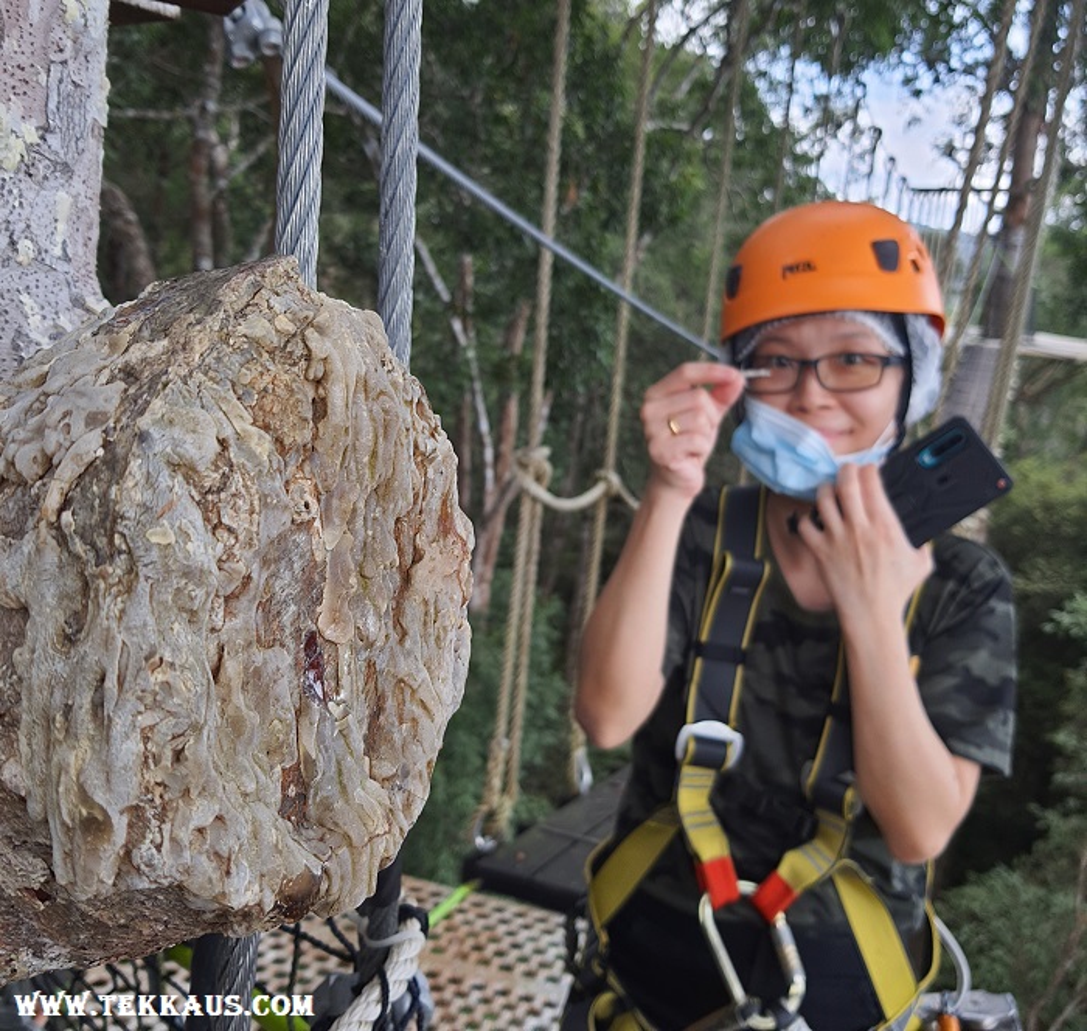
Which of the eyeglasses and point x=48, y=38 is at the front, depth-wise? Point x=48, y=38
What's the z-distance of the blue face mask from the camera? 1.23 m
Give me the depth of the orange helmet. 1.25 m
